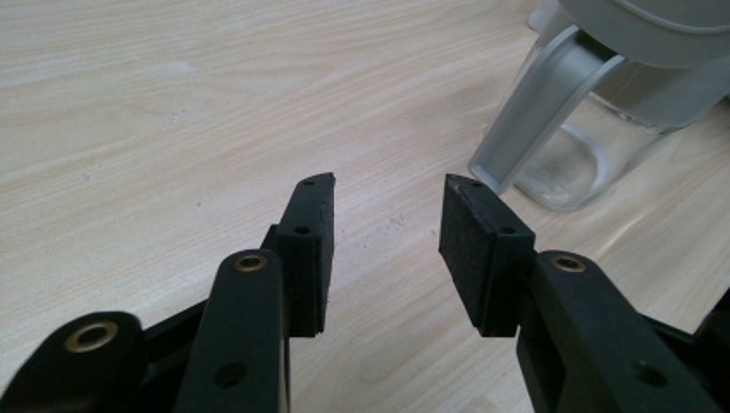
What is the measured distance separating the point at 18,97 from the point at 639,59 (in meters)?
0.278

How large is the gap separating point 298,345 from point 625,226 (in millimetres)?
191

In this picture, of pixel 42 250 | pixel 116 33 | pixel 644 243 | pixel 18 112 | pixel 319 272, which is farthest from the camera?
pixel 116 33

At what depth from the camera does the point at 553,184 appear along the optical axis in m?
0.190

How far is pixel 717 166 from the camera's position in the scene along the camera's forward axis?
258 mm

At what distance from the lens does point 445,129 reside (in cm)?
23.1

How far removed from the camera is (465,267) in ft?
0.311

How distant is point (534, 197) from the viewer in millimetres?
203

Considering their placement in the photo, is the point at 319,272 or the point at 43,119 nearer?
the point at 319,272

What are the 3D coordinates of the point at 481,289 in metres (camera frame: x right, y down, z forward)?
(0.026, 0.019, 0.084)

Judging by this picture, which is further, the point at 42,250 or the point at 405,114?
the point at 405,114

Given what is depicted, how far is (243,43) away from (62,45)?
102 mm

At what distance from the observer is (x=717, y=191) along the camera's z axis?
9.54 inches

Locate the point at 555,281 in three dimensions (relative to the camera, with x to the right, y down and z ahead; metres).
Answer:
(0.035, 0.014, 0.069)

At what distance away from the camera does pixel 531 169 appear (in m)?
0.190

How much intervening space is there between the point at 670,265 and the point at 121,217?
27.6 cm

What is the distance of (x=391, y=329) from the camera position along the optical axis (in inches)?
6.13

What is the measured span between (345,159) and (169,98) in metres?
0.104

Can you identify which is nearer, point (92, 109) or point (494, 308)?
point (494, 308)

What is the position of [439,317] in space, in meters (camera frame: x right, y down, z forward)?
(0.032, 0.048, 0.162)

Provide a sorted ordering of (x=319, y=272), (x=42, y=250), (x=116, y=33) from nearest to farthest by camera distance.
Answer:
1. (x=319, y=272)
2. (x=42, y=250)
3. (x=116, y=33)

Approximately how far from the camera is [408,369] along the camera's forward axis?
0.148 metres

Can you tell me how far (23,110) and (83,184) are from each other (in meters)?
0.060
